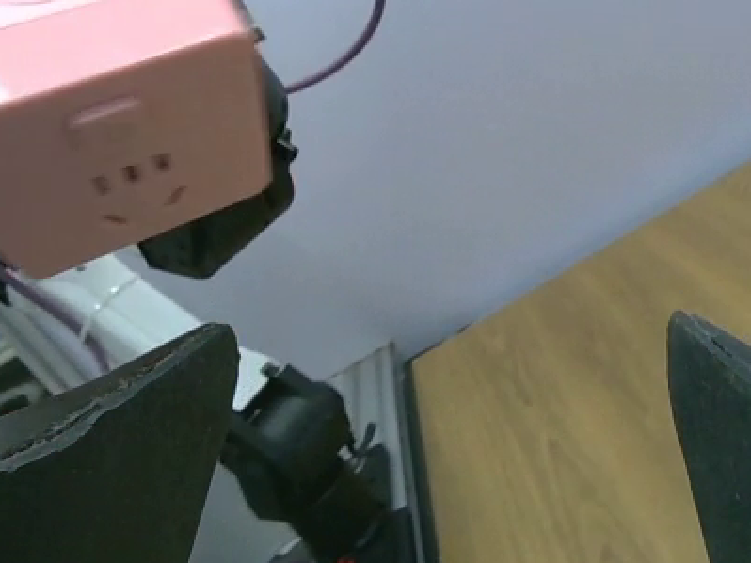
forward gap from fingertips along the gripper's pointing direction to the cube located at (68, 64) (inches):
1
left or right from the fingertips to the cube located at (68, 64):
left
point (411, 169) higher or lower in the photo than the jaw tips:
higher
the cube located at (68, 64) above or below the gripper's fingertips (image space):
above
